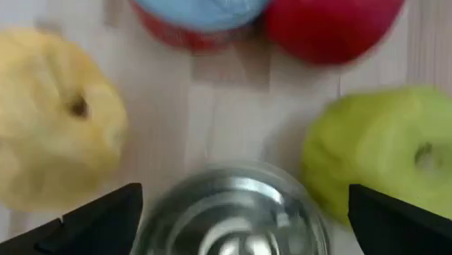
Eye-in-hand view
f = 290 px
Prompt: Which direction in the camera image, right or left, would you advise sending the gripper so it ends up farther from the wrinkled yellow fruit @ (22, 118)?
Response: Right.

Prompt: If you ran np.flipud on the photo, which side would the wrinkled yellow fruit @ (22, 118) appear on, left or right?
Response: Left.

